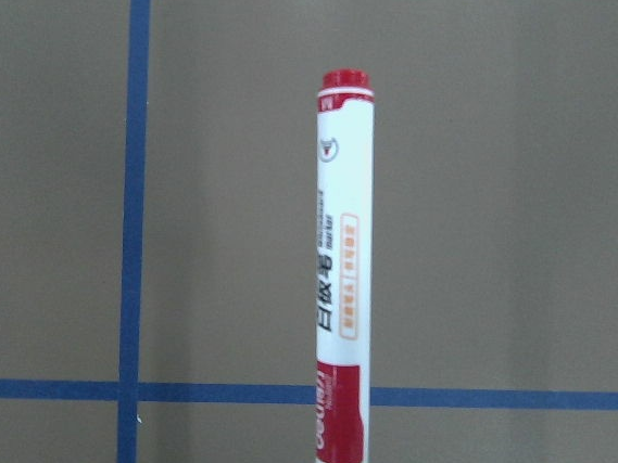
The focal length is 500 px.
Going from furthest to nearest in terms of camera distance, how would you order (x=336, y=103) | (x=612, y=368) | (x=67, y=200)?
(x=612, y=368), (x=67, y=200), (x=336, y=103)

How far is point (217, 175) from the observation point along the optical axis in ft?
0.845

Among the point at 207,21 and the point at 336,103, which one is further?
the point at 207,21

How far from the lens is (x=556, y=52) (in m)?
0.267

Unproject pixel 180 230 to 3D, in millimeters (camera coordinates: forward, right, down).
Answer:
(257, -66, -1)

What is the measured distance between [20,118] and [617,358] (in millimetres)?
337

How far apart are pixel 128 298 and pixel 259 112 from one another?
11.6 cm

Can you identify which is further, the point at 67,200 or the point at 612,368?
the point at 612,368

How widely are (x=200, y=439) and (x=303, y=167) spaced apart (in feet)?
0.497

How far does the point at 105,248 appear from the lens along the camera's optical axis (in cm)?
25.5

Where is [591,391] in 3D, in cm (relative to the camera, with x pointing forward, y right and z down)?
(27.4, 15.3, 8.7)

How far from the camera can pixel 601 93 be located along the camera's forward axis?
0.884ft

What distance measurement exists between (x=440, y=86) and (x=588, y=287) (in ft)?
0.441

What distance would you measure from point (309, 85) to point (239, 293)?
0.113m

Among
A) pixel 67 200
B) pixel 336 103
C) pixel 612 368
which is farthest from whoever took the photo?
pixel 612 368

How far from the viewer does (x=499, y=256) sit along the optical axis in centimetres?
26.9

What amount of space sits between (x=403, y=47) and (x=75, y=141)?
0.174m

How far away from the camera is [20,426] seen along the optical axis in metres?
0.255

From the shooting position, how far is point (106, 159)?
254 millimetres

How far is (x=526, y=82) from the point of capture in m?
0.267

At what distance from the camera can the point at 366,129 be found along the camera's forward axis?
0.118 m

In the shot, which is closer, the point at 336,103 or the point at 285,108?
the point at 336,103

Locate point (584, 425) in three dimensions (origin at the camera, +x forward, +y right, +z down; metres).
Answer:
(0.274, 0.150, 0.106)
